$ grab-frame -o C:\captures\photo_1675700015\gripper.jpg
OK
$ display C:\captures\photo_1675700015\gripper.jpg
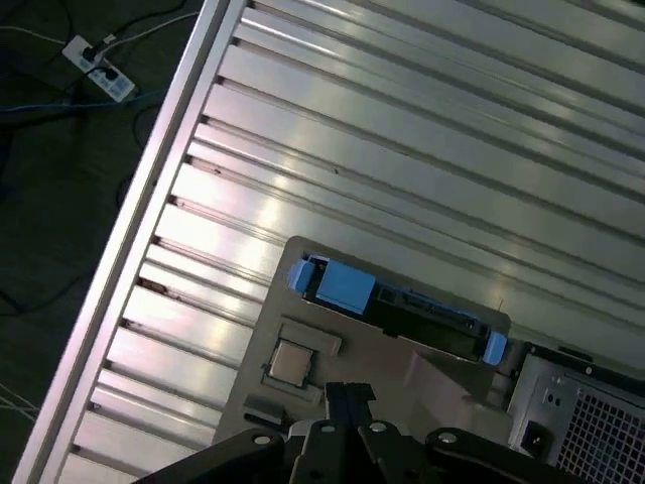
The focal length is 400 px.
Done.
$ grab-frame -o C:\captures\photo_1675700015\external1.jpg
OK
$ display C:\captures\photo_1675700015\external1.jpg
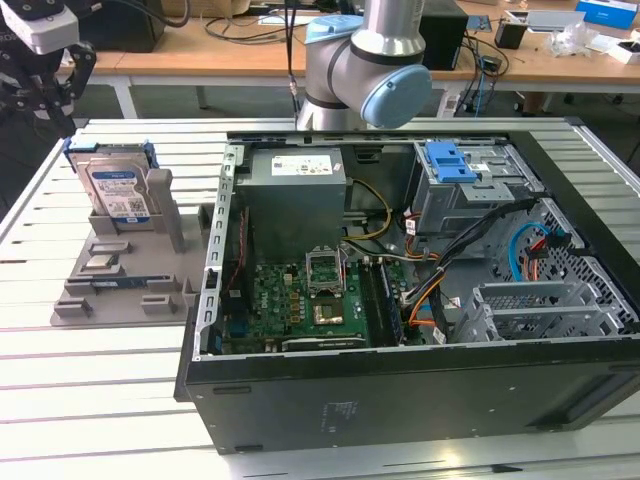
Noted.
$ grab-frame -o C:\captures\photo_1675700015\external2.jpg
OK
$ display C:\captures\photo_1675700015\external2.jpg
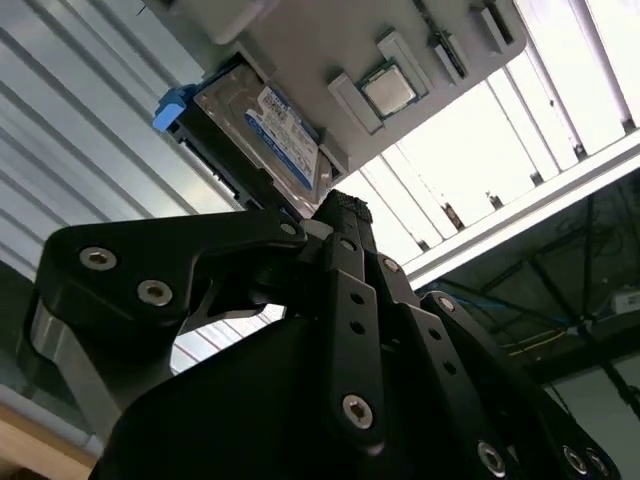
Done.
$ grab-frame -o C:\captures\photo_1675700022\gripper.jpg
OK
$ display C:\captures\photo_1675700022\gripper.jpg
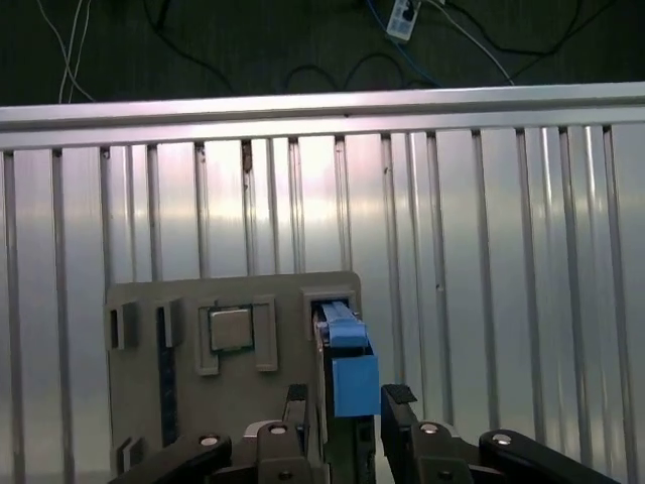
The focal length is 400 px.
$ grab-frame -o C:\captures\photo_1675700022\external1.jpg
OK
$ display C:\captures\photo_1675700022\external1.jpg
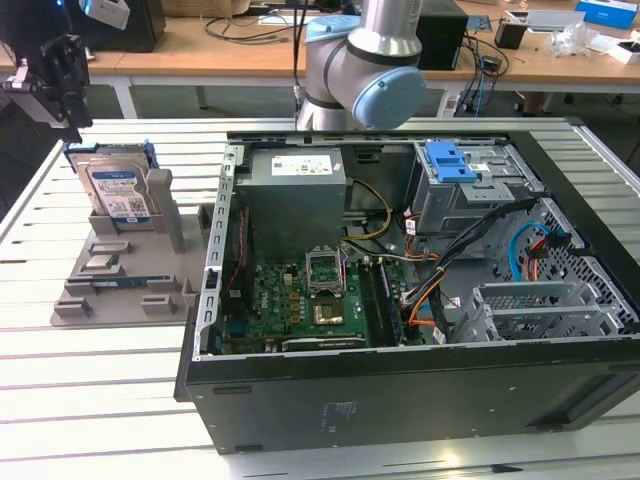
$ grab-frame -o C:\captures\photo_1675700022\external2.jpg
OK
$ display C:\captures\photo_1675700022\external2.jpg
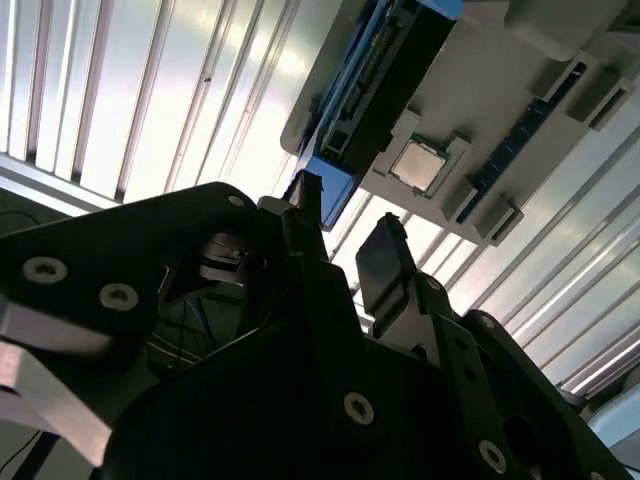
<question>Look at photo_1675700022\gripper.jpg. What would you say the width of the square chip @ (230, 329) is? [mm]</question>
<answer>32 millimetres</answer>
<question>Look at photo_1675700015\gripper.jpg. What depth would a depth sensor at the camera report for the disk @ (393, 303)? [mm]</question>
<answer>211 millimetres</answer>
